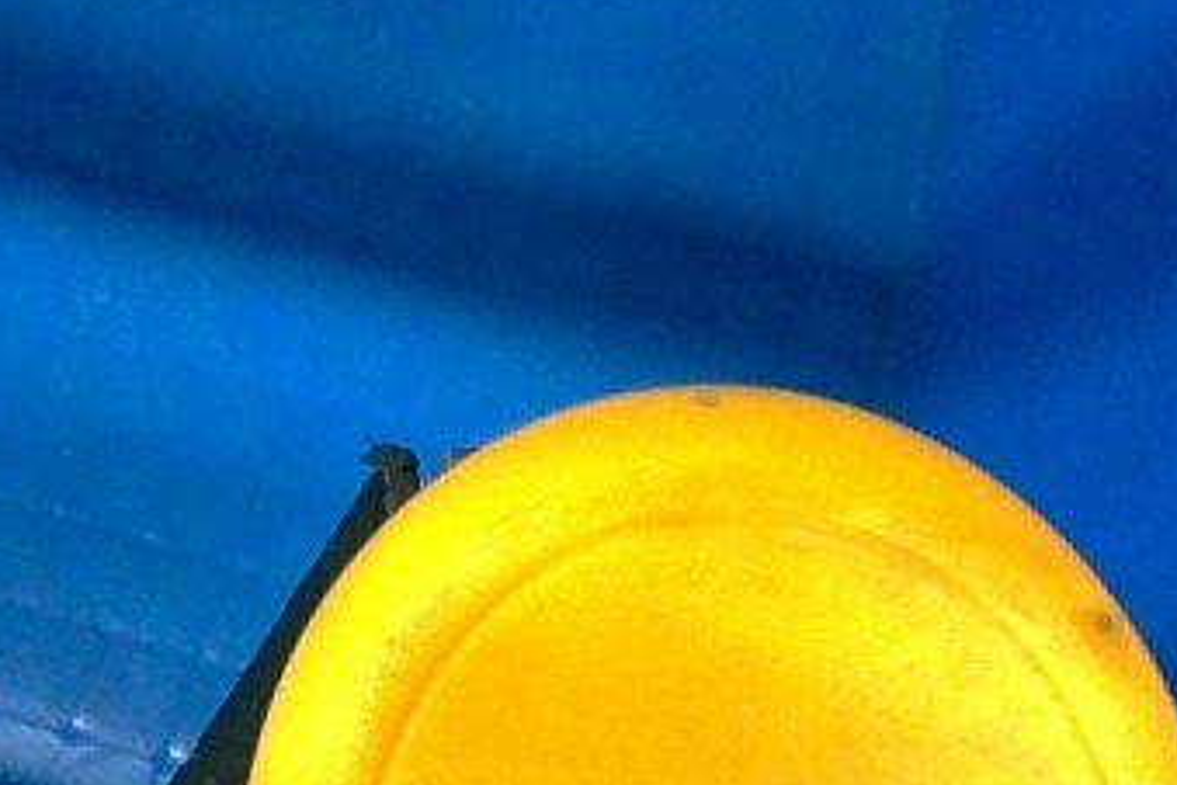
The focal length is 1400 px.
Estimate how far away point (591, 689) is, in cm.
6.1
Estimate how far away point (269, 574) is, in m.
0.307
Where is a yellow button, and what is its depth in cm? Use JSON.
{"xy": [734, 710], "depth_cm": 6.1}
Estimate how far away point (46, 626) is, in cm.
30.2
